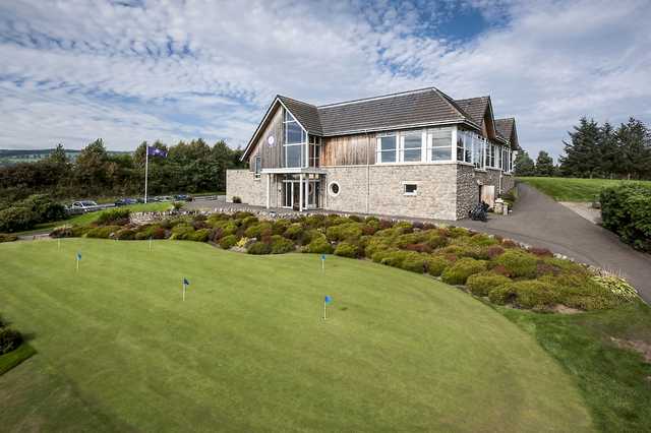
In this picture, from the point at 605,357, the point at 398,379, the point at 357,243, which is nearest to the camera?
the point at 398,379

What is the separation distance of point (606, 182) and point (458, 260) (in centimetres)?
3851

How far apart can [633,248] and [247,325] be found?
1714 cm

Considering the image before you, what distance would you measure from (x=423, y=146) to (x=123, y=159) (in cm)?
5024

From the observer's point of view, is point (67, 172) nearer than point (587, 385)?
No

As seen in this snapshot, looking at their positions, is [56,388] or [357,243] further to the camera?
[357,243]

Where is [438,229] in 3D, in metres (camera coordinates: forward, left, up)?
(17.34, -5.70, -0.64)

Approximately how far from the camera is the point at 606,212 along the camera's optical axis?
674 inches

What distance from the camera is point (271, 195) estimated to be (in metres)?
32.3

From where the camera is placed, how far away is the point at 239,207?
103ft

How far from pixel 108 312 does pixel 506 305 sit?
1062cm

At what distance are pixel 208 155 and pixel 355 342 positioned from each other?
67.3 meters

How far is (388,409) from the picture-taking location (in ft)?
16.4

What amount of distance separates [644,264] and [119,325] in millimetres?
17798

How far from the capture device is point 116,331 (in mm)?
7465

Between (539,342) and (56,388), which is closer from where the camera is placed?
(56,388)

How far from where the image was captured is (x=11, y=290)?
1041 centimetres

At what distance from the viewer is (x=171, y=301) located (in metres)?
9.28

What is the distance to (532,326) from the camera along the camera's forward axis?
8336 mm

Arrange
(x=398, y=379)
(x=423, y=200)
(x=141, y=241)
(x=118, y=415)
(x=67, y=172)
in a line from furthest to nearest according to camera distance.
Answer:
(x=67, y=172) > (x=423, y=200) > (x=141, y=241) > (x=398, y=379) > (x=118, y=415)

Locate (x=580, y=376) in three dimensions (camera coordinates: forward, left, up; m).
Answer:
(6.27, -4.63, -2.91)

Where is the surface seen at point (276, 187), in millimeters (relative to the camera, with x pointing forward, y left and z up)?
(32062, 4583, 2693)

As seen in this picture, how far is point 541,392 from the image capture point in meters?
5.66
